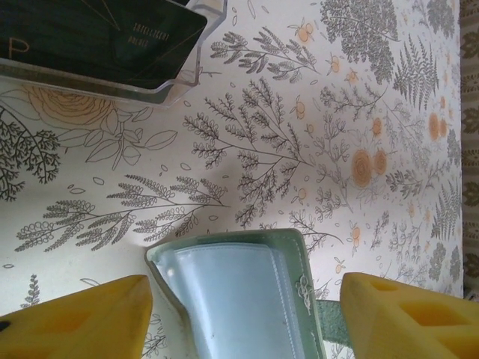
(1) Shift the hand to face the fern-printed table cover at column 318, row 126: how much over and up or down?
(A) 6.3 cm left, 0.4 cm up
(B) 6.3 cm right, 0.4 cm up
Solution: (B) 6.3 cm right, 0.4 cm up
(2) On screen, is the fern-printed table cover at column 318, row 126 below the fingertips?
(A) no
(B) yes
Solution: (A) no
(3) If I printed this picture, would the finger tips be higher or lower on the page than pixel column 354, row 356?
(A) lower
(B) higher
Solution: (B) higher
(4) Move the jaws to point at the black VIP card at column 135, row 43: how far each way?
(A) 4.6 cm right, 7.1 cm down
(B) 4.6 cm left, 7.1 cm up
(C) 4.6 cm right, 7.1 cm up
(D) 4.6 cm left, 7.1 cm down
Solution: (B) 4.6 cm left, 7.1 cm up
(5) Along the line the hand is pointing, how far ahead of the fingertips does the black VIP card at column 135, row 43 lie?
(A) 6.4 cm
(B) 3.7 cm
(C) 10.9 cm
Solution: (A) 6.4 cm
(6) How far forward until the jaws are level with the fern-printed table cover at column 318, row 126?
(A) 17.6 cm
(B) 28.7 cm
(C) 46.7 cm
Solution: (A) 17.6 cm
